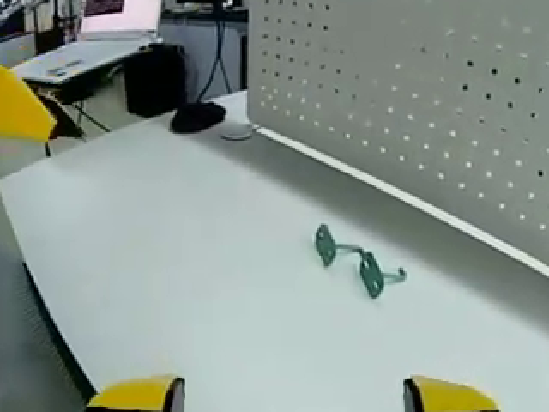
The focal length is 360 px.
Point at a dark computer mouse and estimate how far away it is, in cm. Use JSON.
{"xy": [193, 115], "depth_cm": 57.1}
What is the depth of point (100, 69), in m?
0.553
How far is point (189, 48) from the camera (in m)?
2.378
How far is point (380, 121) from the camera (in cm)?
40.3
